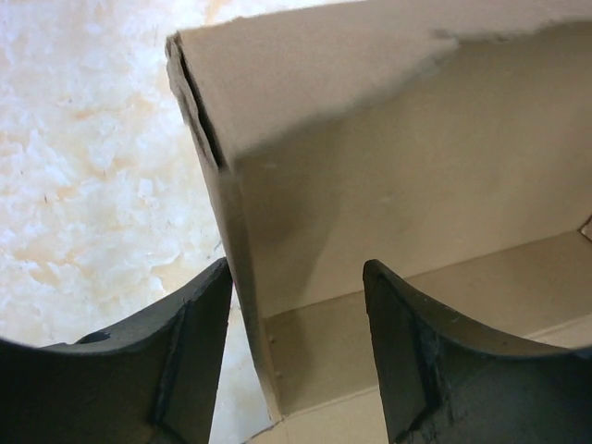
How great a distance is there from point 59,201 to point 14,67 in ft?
0.449

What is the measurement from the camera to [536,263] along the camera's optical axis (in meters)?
0.243

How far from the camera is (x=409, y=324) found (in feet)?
0.296

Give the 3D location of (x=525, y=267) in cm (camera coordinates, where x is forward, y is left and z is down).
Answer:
(24.0, -15.1, 3.0)

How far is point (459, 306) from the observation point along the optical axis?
228mm

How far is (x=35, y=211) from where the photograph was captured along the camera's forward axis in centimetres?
31.4

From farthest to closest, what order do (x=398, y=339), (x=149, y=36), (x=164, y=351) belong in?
(x=149, y=36), (x=398, y=339), (x=164, y=351)

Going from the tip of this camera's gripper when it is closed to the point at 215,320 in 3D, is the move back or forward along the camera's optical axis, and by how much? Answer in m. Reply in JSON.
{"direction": "back", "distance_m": 0.030}

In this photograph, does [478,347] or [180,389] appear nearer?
[478,347]

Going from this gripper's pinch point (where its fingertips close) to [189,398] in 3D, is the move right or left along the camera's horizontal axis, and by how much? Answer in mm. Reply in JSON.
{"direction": "left", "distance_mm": 30}

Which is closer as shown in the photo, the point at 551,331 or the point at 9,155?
the point at 551,331

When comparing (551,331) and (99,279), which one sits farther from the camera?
(99,279)

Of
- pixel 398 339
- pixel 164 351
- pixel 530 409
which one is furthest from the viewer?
pixel 398 339

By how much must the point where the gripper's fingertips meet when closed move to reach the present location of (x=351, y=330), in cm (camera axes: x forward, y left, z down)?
(7.9, -3.1, 4.9)

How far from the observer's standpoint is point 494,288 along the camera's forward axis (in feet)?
0.765

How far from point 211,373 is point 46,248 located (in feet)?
0.900

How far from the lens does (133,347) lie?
65 millimetres

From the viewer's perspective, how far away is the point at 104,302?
0.302 meters

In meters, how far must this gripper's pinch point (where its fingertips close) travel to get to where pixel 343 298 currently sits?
0.098

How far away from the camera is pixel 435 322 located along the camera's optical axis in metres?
0.085

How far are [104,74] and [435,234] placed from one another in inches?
12.50

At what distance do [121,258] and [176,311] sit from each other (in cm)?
24.5

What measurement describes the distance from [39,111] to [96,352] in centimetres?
36.3

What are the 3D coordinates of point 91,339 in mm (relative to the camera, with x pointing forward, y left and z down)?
(75, 44, 24)

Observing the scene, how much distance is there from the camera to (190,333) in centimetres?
9.2

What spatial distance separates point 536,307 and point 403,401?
18.0cm

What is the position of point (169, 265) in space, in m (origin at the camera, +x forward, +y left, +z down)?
(0.304, 0.110, 0.036)
